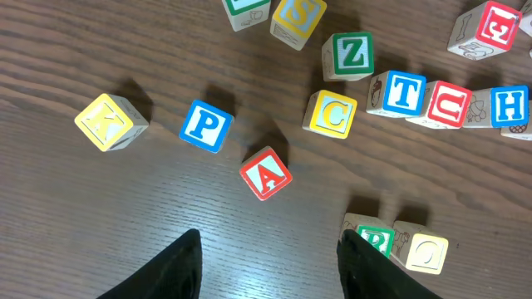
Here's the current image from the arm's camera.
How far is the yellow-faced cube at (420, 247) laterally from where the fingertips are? right 119 mm
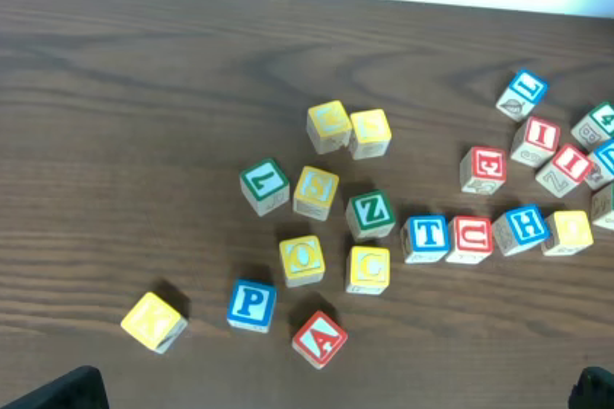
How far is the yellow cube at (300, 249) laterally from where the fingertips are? left 26 mm
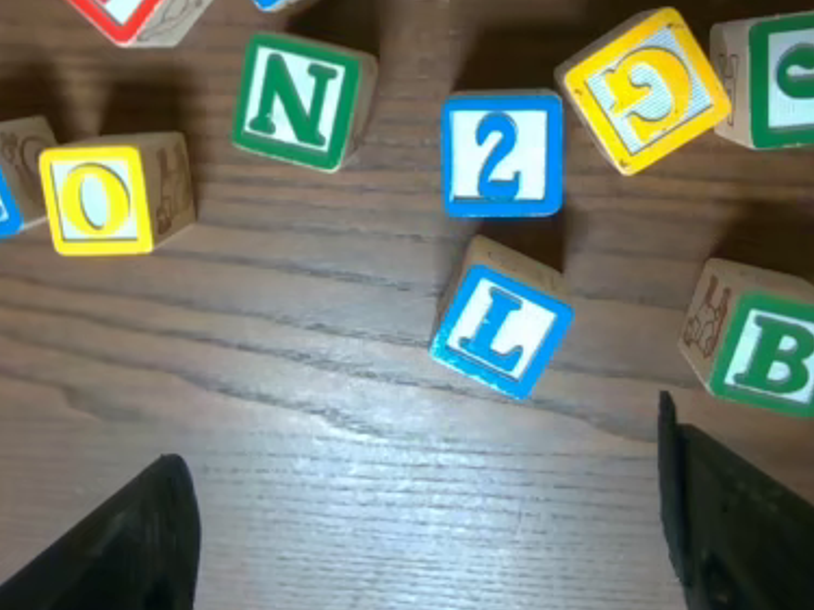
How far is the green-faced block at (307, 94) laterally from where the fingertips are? left 26 mm
